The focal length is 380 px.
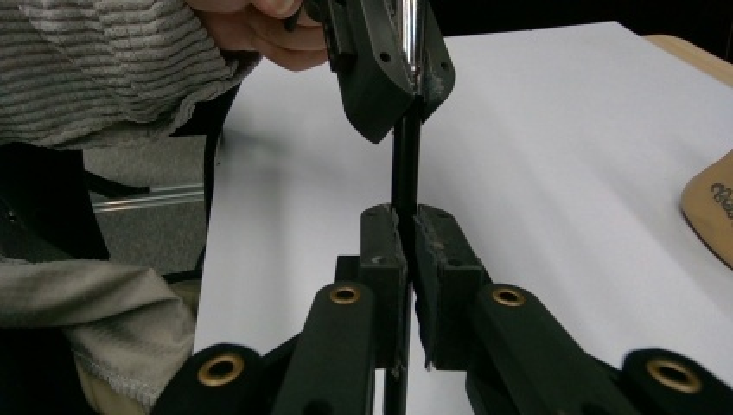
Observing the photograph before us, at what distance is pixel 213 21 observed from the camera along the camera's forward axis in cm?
20.1

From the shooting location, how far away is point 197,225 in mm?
1073

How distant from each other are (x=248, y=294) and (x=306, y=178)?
103 millimetres

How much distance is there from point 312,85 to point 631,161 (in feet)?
0.963

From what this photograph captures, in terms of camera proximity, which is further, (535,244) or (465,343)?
(535,244)

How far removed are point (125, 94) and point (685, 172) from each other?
0.400 metres

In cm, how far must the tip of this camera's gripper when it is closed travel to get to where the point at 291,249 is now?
14.2

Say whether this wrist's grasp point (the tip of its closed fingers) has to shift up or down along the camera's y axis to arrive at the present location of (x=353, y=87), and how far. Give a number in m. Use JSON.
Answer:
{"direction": "up", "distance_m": 0.040}

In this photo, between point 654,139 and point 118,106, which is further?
point 654,139

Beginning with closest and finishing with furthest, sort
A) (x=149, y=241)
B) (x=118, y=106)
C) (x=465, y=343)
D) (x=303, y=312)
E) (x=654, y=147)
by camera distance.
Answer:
1. (x=465, y=343)
2. (x=303, y=312)
3. (x=118, y=106)
4. (x=654, y=147)
5. (x=149, y=241)

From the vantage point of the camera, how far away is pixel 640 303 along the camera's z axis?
212 millimetres

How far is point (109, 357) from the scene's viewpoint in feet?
0.881

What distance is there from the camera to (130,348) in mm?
276

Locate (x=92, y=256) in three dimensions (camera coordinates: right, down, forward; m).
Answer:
(-0.316, 0.057, 0.431)

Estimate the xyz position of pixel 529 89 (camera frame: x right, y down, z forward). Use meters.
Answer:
(0.166, -0.120, 0.380)

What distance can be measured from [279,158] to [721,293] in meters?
0.303

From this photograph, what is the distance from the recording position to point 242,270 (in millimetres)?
229

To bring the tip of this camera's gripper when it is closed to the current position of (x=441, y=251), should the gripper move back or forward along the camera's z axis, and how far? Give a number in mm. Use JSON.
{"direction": "back", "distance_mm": 35}

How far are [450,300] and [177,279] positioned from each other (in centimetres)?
37.6

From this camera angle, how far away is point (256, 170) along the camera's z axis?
294 mm

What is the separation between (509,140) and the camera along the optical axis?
0.319 metres

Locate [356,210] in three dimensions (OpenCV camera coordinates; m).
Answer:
(-0.006, 0.002, 0.264)

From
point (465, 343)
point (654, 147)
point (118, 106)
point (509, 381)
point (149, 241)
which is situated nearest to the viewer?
point (509, 381)

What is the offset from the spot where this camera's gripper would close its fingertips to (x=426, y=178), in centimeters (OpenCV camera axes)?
(3.7, -2.8, 17.5)

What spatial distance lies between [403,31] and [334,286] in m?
0.071

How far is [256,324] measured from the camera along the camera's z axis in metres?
0.205
